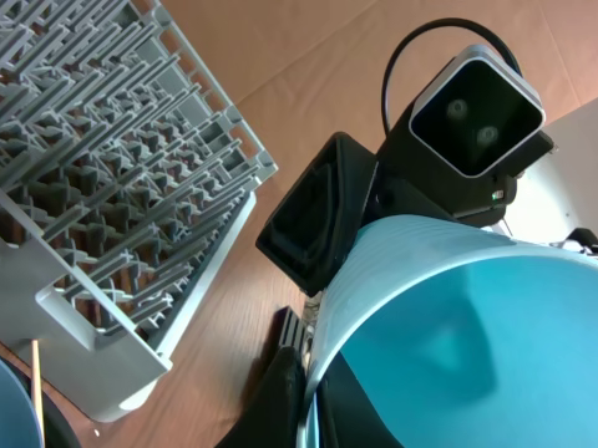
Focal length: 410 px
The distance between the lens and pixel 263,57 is 854mm.
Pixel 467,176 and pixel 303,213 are 81mm apart.
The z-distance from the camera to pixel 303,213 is 172mm.
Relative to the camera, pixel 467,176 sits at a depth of 188mm.
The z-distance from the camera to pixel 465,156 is 184mm.
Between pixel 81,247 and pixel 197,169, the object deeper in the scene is pixel 197,169.
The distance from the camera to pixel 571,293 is 91mm.
